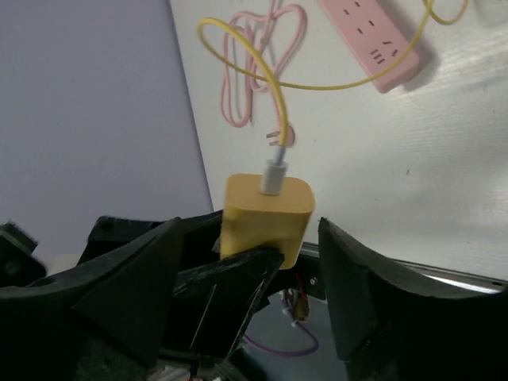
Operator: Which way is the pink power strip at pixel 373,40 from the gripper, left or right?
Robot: Right
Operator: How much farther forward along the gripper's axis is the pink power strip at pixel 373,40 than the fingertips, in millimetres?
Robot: 237 millimetres
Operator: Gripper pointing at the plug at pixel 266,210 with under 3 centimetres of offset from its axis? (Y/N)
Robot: Y
